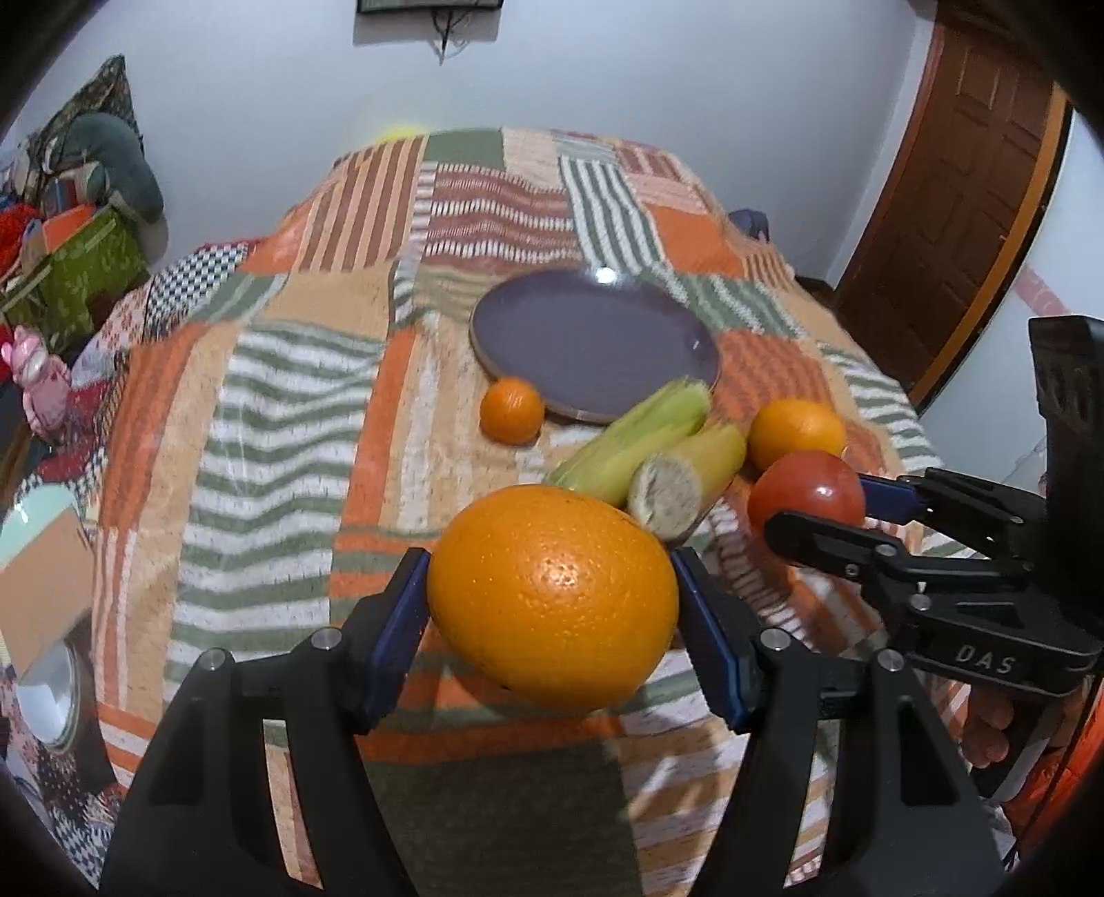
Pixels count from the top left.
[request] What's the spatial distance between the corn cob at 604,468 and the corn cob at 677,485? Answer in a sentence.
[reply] The distance separating the corn cob at 604,468 and the corn cob at 677,485 is roughly 4.2 centimeters.
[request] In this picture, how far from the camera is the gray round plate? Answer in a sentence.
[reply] The gray round plate appears at a camera distance of 32.1 centimeters.
